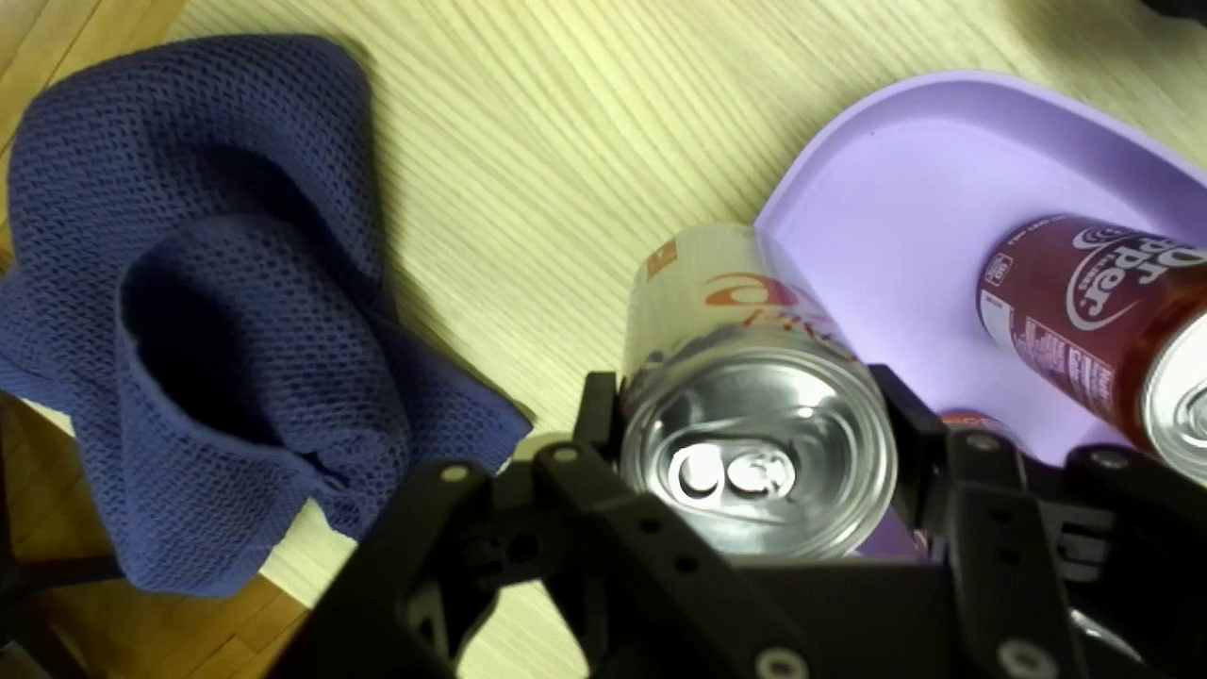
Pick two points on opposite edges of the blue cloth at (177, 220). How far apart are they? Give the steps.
Physical span: about 18.6 cm
Edges: (103, 62), (309, 499)
Apparent span = sqrt((309 - 103)^2 + (499 - 62)^2) = 483 px
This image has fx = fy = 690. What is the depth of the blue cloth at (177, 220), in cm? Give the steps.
Distance from the camera = focal length * physical span / apparent span = 690 * 18.6 / 483 = 26.6 cm
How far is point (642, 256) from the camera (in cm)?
28.5
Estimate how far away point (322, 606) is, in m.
0.088
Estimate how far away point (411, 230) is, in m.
0.290
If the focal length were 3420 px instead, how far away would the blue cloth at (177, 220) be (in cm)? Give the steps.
Distance from the camera = focal length * physical span / apparent span = 3420 * 18.6 / 483 = 131.7 cm
